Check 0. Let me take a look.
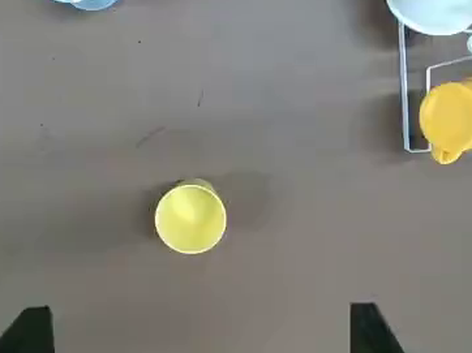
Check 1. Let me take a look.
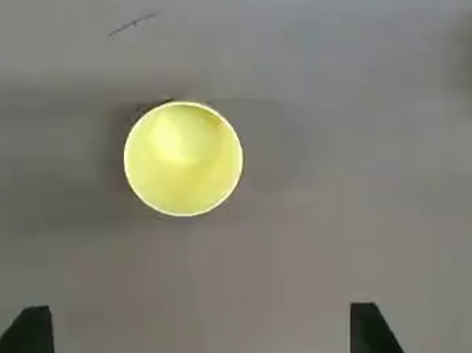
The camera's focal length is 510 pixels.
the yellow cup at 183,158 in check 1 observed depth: 38.2 centimetres.
